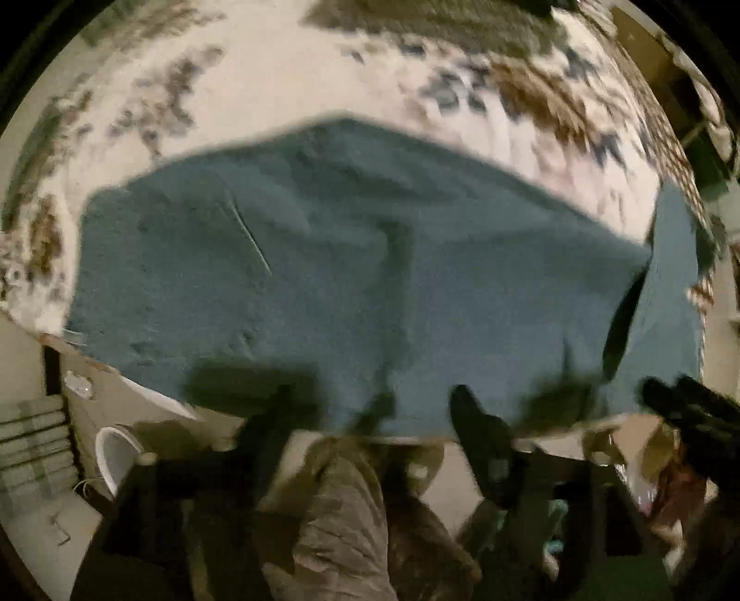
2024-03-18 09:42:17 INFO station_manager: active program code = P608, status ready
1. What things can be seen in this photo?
There is a blue cloth garment, a floral cover, black gripper parts, a white round container and part of a person's legs.
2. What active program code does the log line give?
The active program code is P608.
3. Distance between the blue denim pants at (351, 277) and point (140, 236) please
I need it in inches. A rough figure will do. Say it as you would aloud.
Eight inches
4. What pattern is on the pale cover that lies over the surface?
It has a floral pattern with brown and dark bluish flowers and leaves.
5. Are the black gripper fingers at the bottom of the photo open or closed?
They look open.
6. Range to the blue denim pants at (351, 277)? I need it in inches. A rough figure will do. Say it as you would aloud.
Eight inches
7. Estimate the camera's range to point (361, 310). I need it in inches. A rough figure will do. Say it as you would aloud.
Eight inches
